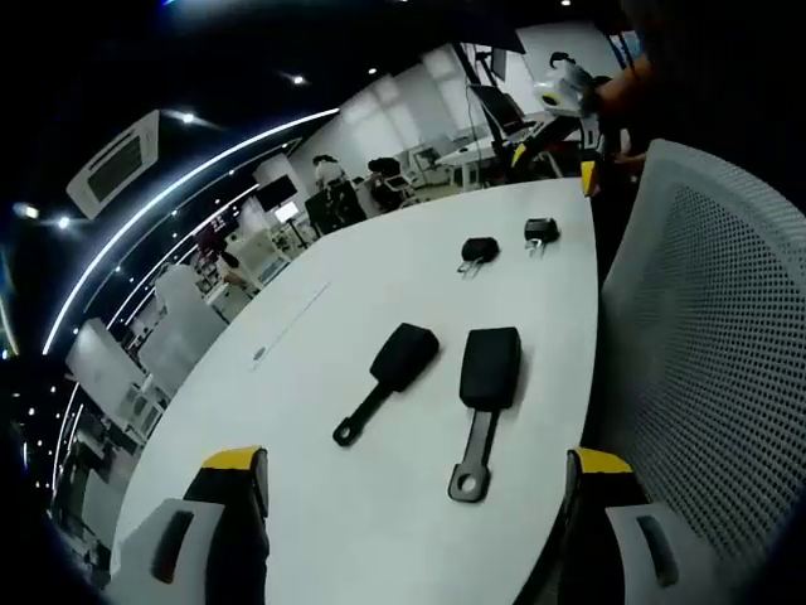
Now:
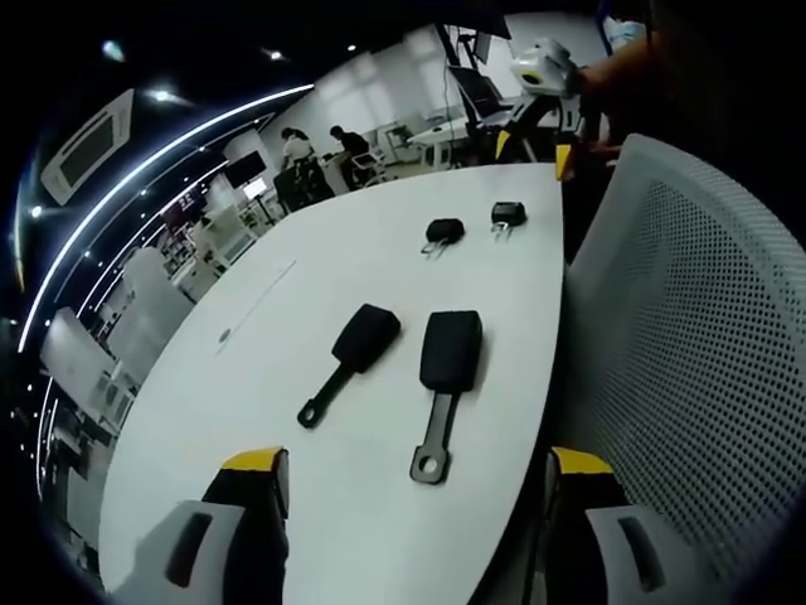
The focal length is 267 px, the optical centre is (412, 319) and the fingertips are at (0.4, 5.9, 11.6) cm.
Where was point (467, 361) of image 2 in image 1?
[506, 377]
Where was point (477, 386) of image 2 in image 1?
[517, 403]
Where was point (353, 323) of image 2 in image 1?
[391, 342]
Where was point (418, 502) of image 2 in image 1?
[456, 520]
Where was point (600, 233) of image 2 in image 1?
[631, 243]
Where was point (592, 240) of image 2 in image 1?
[624, 250]
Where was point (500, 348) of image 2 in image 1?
[539, 364]
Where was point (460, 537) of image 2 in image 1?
[496, 556]
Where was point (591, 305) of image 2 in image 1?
[626, 318]
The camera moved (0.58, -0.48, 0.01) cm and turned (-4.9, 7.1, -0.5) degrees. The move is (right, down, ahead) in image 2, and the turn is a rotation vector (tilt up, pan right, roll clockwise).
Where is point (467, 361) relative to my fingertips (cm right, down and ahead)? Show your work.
Match in image 1: (506, 377)
Lens distortion: small
With the camera's turn undone = (506, 377) rotated by (4.9, -7.1, 0.5) degrees = (469, 353)
Disparity in y = 353 - 361 = -8 px, too small to triangulate
Estimated depth ≈ 22.5 cm
Right of the camera = (x - centre x) * depth / focal length = (467 - 412) * 22.5 / 267 = 4.6 cm
Down from the camera = (y - centre y) * depth / focal length = (361 - 319) * 22.5 / 267 = 3.5 cm
From the fingertips = (right, down, depth) - fingertips = (4.6, 3.5, 22.5) - (0.4, 5.9, 11.6) = (4.2, -2.4, 10.9) cm
Would the fingertips close on that exact spot? no
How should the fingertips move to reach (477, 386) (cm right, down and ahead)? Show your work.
Match in image 1: (517, 403)
Lens distortion: too large to triangulate
Estimated depth ≈ 23.1 cm
Right of the camera ≈ 5.9 cm
Down from the camera ≈ 6.0 cm
From the fingertips = (right, down, depth) - fingertips = (5.9, 6.0, 23.1) - (0.4, 5.9, 11.6) = (5.5, 0.1, 11.5) cm
Would the fingertips close on that exact spot? no
